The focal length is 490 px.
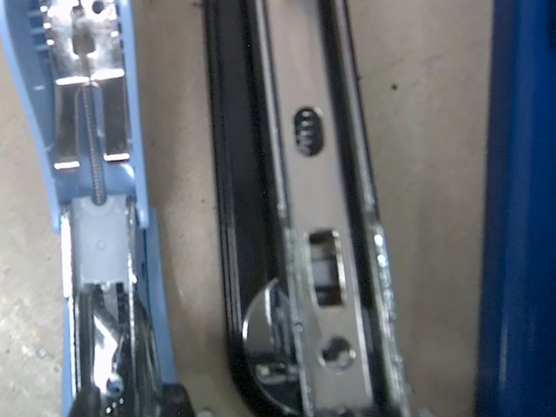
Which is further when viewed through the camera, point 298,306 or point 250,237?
point 250,237

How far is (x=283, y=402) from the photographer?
0.117 meters

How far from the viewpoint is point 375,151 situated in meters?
0.128

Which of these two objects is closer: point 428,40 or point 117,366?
point 117,366

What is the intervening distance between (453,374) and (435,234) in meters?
0.029

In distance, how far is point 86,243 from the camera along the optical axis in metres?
0.103

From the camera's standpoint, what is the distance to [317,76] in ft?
0.323

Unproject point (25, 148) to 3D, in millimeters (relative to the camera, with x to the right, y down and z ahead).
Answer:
(-67, -14, 118)

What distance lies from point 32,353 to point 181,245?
47 millimetres

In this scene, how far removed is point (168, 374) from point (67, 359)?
0.078 ft

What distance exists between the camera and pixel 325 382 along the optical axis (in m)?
0.094

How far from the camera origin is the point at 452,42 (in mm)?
131

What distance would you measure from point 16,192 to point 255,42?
73 millimetres

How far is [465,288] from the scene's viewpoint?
0.130m

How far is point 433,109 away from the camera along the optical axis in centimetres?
13.0

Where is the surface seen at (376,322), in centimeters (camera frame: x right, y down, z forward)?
(1.5, 1.8, 9.7)

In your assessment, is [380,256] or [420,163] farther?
[420,163]
